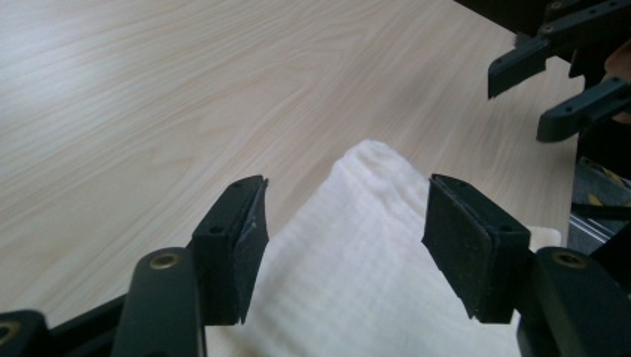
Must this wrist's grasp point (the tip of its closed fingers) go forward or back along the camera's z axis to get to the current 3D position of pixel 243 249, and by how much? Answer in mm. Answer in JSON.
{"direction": "back", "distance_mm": 35}

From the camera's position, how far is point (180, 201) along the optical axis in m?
0.18

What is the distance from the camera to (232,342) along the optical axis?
148 mm

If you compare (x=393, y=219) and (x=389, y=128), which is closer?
(x=393, y=219)

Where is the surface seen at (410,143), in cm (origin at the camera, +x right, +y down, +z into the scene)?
(7.4, -2.8, 25.5)

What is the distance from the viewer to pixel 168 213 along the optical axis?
0.18m

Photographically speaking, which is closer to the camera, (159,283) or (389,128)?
(159,283)

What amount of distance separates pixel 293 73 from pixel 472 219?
8.81 inches

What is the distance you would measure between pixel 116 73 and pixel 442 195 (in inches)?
9.18

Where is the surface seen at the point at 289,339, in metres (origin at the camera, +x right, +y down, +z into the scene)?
(-0.012, 0.073, 0.146)

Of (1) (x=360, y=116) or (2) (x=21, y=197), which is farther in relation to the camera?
(1) (x=360, y=116)

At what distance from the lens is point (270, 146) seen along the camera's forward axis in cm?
22.0

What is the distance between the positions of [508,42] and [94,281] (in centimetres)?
48.4

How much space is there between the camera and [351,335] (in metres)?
0.15

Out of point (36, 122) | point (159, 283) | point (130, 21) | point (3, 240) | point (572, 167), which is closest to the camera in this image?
point (159, 283)

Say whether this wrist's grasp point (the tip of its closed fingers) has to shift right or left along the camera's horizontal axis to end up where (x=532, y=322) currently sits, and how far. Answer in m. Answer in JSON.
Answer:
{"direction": "right", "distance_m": 0.034}

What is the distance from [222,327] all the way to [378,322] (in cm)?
7.7

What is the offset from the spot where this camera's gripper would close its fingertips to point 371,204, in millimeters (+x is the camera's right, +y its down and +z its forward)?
(23, 8, 79)

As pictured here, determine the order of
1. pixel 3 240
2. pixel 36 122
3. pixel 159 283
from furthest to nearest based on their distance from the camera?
1. pixel 36 122
2. pixel 3 240
3. pixel 159 283

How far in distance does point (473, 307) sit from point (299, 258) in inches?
3.99

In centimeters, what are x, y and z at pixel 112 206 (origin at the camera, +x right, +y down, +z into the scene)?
(-10.8, 1.5, 17.1)

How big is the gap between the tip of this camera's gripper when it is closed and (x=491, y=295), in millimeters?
55

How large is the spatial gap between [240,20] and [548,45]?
24.2 centimetres

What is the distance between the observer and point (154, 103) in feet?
0.71

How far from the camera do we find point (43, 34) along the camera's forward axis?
0.749ft

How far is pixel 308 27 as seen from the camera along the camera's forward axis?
0.32 m

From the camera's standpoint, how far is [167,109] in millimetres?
217
